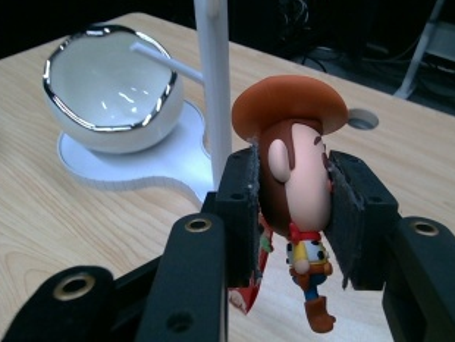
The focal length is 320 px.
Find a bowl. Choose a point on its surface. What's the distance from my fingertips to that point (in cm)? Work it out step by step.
Where the fingertips would meet: pixel (291, 184), depth ≈ 11.2 cm
Bowl: pixel (112, 90), depth ≈ 37.1 cm
Forward = object depth - fingertip depth = 37.1 - 11.2 = 25.9 cm
Right of the fingertips ≈ -18.9 cm
Down from the fingertips ≈ -9.4 cm
Distance = √(forward² + right² + down²) = √(25.9² + (-18.9)² + (-9.4)²) = 33.4 cm
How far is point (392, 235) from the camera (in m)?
0.07
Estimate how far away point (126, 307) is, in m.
0.06
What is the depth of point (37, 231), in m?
0.30
